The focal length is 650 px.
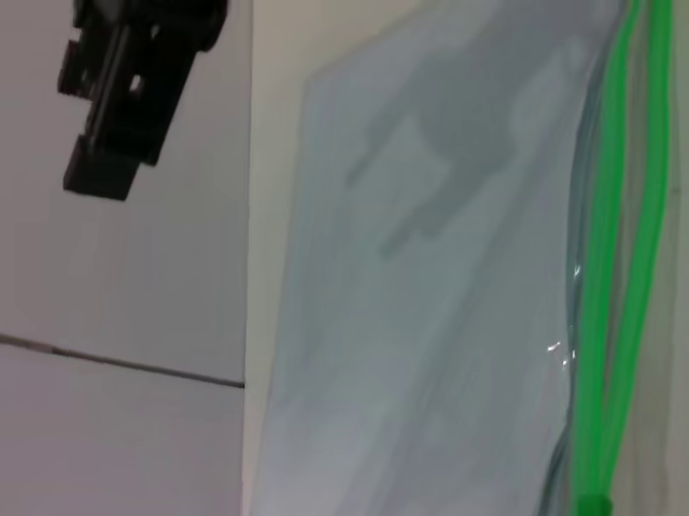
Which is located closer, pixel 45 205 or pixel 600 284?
pixel 600 284

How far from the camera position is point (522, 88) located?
0.292 meters

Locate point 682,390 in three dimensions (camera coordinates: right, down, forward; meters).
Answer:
(0.108, 0.041, 0.207)

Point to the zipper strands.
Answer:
(609,269)

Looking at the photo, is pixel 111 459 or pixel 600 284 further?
pixel 111 459

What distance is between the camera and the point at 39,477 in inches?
12.49

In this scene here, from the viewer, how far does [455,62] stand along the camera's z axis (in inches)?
13.07

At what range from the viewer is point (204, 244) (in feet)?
1.401

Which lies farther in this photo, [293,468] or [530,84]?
[293,468]

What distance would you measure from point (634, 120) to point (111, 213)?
0.283m

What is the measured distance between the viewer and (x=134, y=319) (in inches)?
14.84

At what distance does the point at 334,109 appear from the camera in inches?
16.16

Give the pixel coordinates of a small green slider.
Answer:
(591, 505)

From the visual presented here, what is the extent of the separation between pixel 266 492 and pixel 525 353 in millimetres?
177

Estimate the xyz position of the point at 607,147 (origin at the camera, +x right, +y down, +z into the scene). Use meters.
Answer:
(0.102, -0.043, 0.251)

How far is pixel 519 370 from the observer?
9.96 inches

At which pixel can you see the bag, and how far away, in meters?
(431, 280), 0.303 meters

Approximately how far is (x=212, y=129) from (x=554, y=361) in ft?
1.013

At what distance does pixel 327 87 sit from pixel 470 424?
246 millimetres

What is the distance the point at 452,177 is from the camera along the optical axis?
31.1 centimetres
